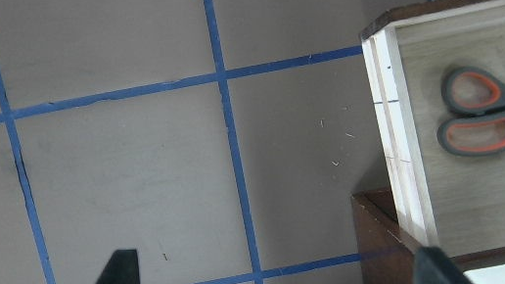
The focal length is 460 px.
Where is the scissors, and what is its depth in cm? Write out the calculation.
Location: (497, 111)
Edge pixels: (489, 153), (497, 79)
Size in the image = √((497 − 489)² + (153 − 79)²) = 74 px
Real size ≈ 6.3 cm
Depth = focal length × real size ÷ size in the image = 460 × 6.3 ÷ 74 = 39.2 cm
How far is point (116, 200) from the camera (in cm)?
51.8
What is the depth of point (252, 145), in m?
0.513
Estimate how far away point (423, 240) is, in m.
0.357
